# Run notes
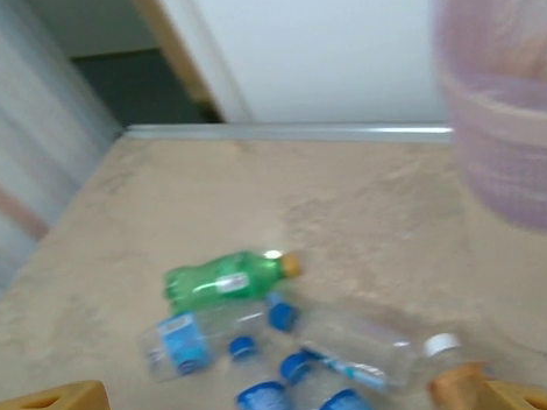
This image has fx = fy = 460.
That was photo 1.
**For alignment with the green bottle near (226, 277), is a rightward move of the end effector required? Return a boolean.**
false

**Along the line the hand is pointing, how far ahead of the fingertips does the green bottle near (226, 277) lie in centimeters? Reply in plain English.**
Estimated 38.3 cm.

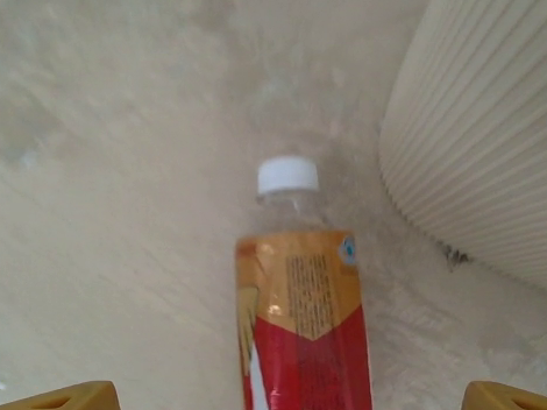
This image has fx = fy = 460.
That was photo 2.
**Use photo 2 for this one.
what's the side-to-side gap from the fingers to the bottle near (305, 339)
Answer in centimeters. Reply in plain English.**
Close to 0.6 cm to the right.

